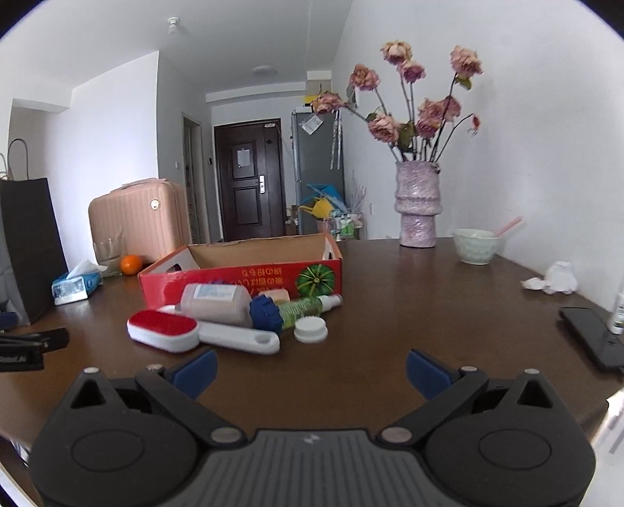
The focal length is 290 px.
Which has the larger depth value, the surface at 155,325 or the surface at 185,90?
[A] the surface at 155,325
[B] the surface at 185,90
B
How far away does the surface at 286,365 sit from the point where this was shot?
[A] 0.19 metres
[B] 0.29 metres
B
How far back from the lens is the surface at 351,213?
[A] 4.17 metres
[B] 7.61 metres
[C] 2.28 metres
C
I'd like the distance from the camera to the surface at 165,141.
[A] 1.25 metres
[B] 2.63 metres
B
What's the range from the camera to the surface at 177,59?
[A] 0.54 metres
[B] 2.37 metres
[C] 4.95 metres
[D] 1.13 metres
B
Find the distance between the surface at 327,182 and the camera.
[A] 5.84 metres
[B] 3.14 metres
B
